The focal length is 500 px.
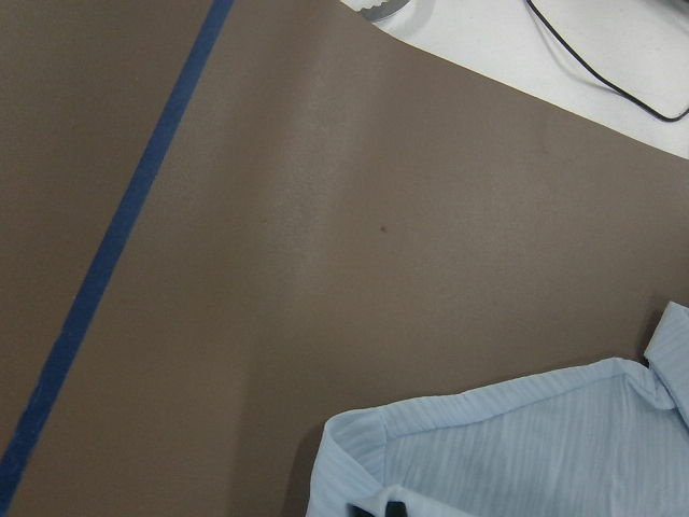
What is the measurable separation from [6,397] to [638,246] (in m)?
0.333

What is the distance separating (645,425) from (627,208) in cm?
12.6

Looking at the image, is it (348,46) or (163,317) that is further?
(348,46)

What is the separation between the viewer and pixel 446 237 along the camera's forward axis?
269 millimetres

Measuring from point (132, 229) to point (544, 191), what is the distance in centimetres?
22.4

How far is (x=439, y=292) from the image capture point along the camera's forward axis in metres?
0.260

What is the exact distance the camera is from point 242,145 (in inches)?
10.06

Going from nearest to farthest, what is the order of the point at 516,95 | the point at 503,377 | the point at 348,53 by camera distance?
the point at 503,377 → the point at 348,53 → the point at 516,95

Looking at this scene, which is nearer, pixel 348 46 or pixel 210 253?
pixel 210 253

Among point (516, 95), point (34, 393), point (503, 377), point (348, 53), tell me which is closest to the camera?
point (34, 393)

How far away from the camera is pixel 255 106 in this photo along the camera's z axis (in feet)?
0.862

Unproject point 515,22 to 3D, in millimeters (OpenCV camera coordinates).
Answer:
(155, -219, 456)

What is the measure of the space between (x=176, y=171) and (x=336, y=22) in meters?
0.129

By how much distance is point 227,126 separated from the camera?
256 mm

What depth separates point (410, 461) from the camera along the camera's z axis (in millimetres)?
234

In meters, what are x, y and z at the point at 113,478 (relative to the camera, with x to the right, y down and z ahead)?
(-0.095, 0.089, 0.205)

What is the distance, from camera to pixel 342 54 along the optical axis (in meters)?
0.283

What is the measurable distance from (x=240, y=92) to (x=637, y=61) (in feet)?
1.357

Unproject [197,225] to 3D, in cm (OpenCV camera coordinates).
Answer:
(-7.1, -1.7, 24.0)

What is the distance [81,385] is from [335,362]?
110 millimetres

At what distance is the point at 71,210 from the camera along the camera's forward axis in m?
0.229

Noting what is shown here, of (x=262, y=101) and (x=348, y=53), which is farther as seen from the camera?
(x=348, y=53)

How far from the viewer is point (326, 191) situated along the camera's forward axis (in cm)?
26.0
